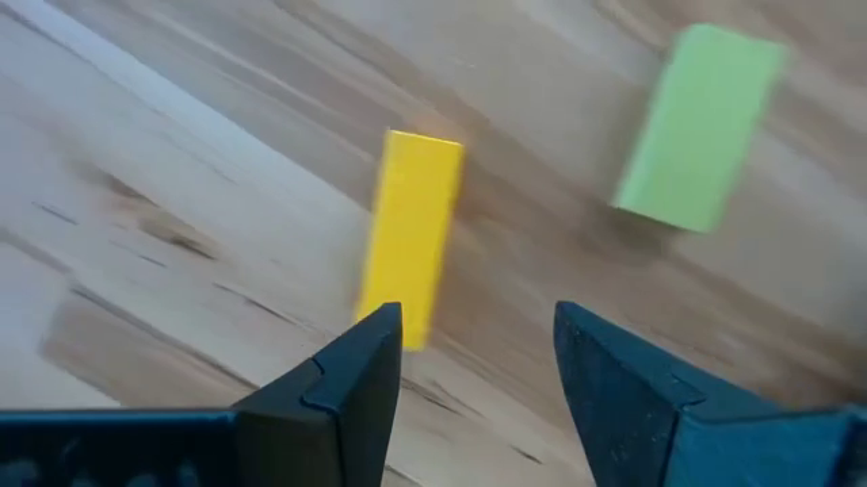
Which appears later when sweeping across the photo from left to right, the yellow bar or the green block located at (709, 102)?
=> The green block.
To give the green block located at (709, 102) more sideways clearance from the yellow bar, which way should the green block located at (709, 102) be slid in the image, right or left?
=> Right.
